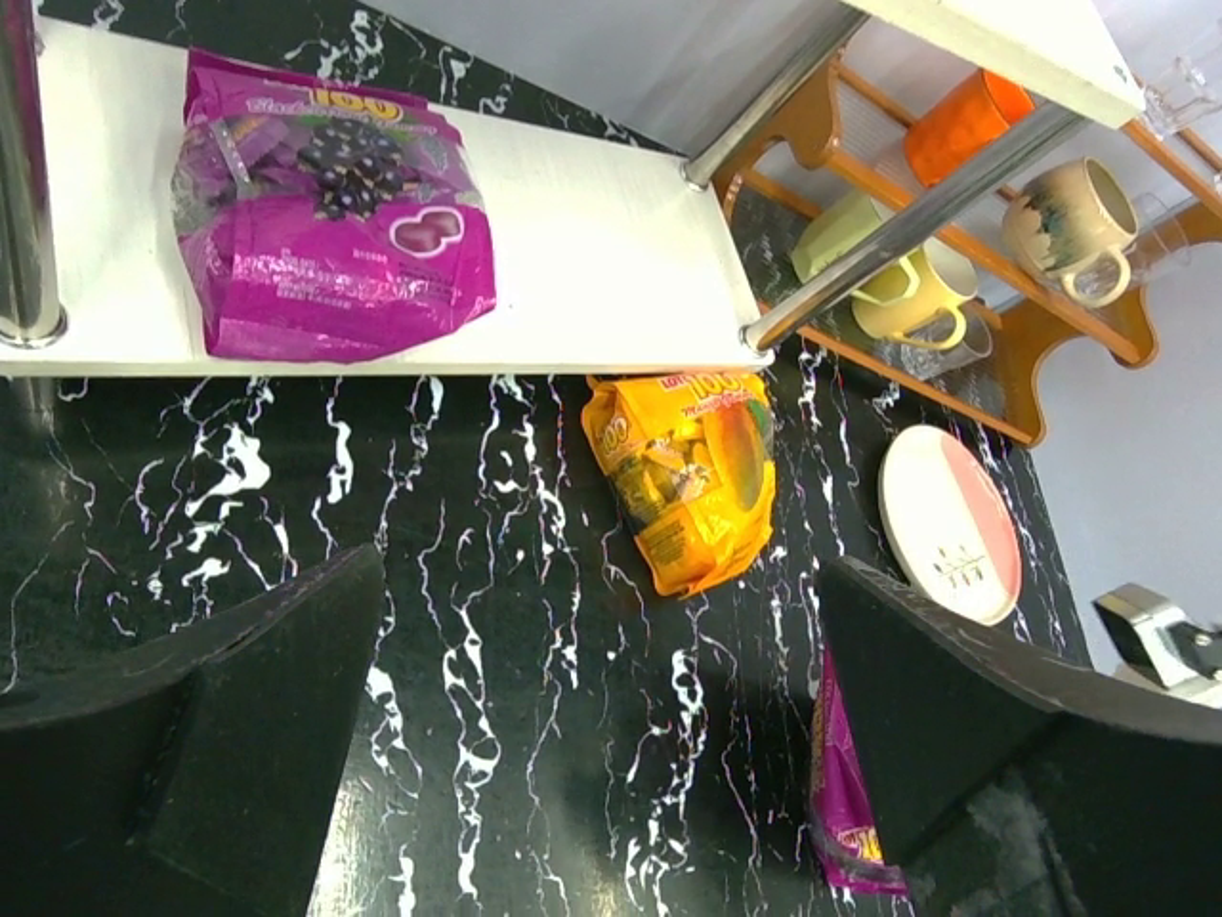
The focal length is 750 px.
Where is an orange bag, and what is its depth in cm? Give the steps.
Pixel: (680, 444)
Endpoints: (672, 375), (693, 592)
Size in the image = sqrt((693 - 672)^2 + (592 - 375)^2) = 218 px
True size ≈ 15.1 cm
Distance = focal length * true size / size in the image = 750 * 15.1 / 218 = 51.9 cm
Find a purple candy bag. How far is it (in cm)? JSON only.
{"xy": [842, 820], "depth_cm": 45.3}
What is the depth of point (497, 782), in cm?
42.5
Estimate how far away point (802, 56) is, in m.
0.528
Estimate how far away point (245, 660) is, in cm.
9.1
